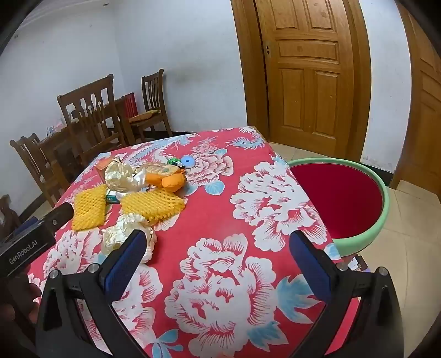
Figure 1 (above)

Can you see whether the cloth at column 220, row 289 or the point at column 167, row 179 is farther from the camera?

point at column 167, row 179

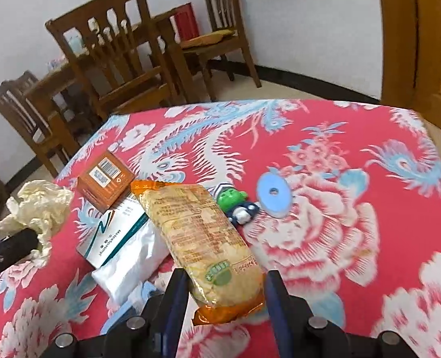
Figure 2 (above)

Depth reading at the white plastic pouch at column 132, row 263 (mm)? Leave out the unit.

171

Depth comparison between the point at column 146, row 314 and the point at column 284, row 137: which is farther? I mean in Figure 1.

point at column 284, row 137

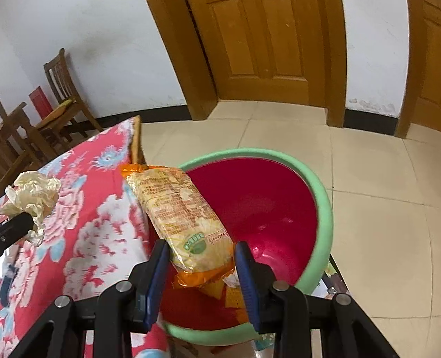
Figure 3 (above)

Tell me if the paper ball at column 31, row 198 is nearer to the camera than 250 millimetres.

Yes.

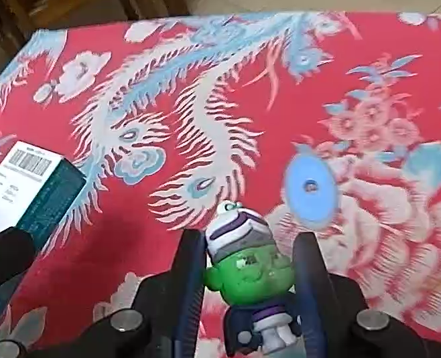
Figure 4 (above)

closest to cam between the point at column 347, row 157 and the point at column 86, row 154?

point at column 347, row 157

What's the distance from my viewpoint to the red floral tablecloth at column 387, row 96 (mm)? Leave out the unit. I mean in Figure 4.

260

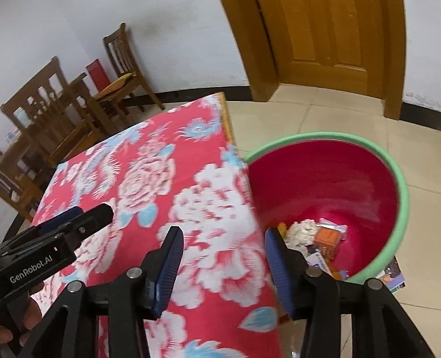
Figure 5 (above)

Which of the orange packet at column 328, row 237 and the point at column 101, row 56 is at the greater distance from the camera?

point at column 101, row 56

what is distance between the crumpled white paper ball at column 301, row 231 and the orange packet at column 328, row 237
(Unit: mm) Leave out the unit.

63

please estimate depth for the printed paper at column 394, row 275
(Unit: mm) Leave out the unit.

302

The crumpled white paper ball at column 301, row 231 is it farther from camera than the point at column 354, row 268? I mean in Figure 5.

Yes.

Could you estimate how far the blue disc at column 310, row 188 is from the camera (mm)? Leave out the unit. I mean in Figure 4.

236

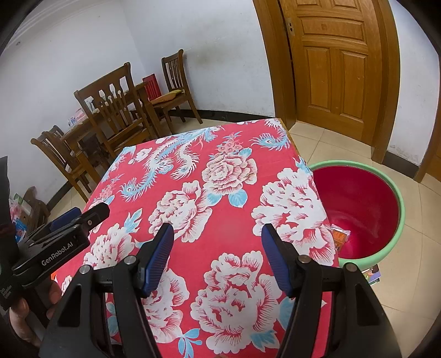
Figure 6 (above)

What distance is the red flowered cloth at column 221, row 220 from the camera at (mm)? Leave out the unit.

256

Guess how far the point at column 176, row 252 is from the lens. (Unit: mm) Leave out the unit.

232

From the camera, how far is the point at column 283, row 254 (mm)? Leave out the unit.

82

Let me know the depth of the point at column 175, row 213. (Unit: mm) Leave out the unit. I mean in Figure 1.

230

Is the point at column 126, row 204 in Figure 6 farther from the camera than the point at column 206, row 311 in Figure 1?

Yes.

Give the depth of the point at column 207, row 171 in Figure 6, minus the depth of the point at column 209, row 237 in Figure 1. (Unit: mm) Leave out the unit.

157

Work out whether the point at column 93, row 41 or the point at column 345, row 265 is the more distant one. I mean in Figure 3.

point at column 93, row 41

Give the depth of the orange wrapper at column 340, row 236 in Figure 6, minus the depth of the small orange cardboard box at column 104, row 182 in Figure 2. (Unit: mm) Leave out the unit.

139

